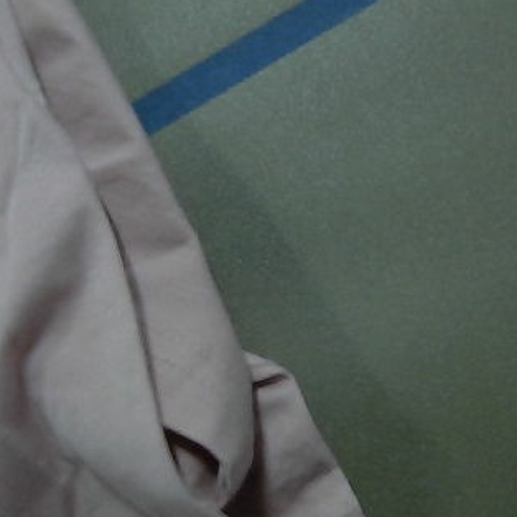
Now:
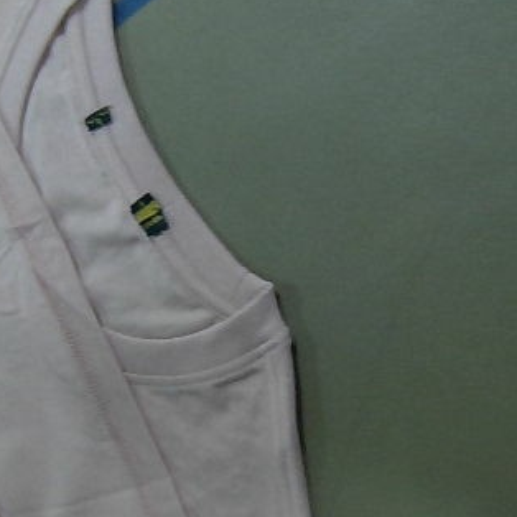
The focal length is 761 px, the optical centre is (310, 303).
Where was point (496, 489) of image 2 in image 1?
out of view
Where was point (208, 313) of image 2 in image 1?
out of view
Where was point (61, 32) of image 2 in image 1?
out of view
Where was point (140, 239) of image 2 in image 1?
out of view
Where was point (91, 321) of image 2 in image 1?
out of view
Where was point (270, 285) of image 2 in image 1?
out of view
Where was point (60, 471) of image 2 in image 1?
out of view
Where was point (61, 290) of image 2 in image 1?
out of view
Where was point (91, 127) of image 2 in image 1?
out of view
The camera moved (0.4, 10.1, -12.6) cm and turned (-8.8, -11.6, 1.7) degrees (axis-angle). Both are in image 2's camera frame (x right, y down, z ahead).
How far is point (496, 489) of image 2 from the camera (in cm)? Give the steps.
In image 1: out of view, so can't triangulate
Estimated depth ≈ 27.8 cm
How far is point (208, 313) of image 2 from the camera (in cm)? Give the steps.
In image 1: out of view, so can't triangulate
Estimated depth ≈ 31.6 cm
